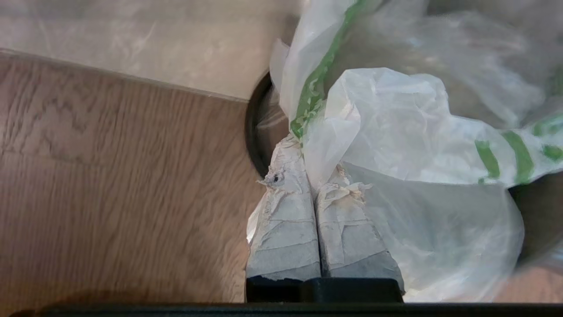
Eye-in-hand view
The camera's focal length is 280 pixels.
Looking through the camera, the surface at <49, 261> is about 38.5 centimeters away.
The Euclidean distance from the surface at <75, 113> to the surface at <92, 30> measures 11.6 centimeters.
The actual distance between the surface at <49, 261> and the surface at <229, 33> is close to 40.5 centimeters.
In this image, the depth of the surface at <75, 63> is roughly 38.0 centimeters.
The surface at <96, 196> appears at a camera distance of 39.0 centimeters.
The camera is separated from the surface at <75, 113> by 38.3 centimeters.
